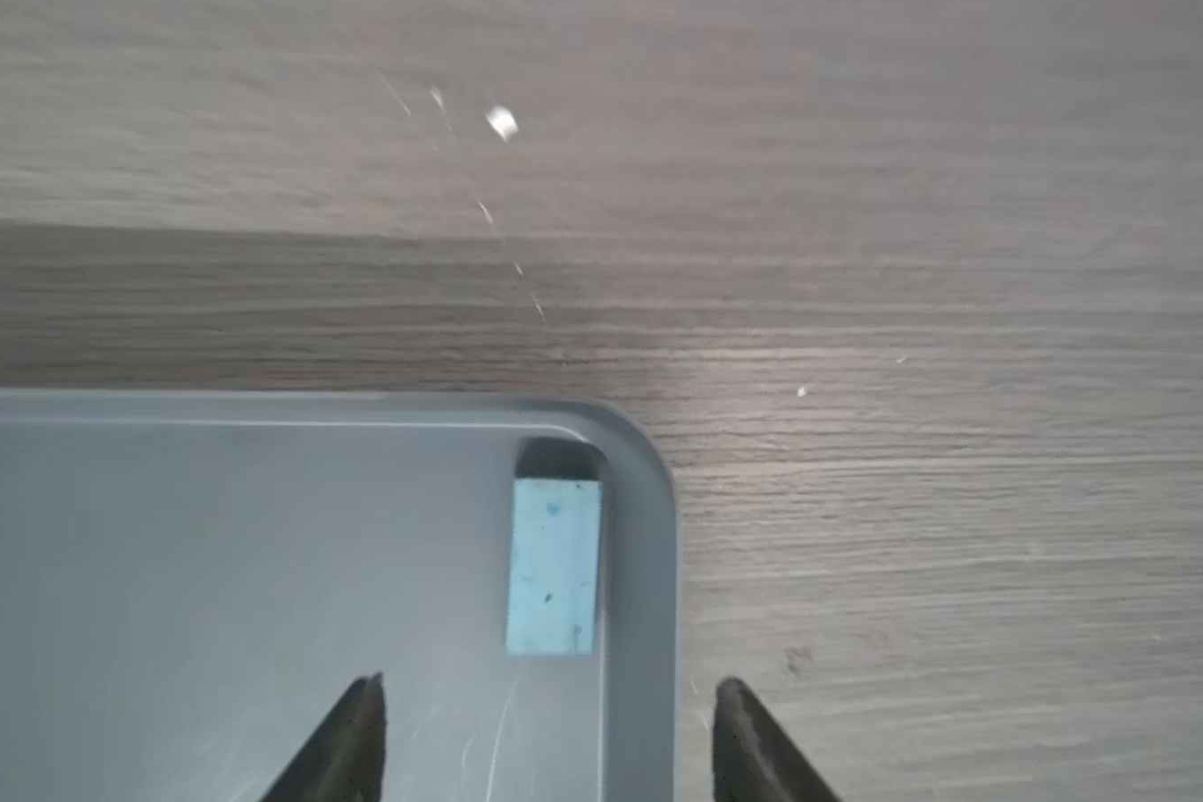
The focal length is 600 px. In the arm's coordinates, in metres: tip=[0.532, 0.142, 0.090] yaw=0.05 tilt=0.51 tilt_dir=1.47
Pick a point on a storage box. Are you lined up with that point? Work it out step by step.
Storage box: at (640, 567)
Going straight down, the gripper lands at: (548, 579)
Offset right in the picture: about 0.027 m
Offset up in the picture: about 0.000 m
Picture right, in the arm's axes = (cos(yaw), sin(yaw)) = (cos(0.05), sin(0.05)) = (0.999, 0.050)
Picture up, in the arm's axes = (-sin(yaw), cos(yaw)) = (-0.050, 0.999)
Move = offset right * picture right + offset up * picture up = 0.027 * (0.999, 0.050) + 0.000 * (-0.050, 0.999) = (0.027, 0.001) m
New position = tip + move = (0.532, 0.142) + (0.027, 0.001) = (0.559, 0.143) m
Length of the move = sqrt(0.027^2 + 0.001^2) = 0.027 m
Lined up (within 0.02 m)? 0.027 >= 0.02, so no
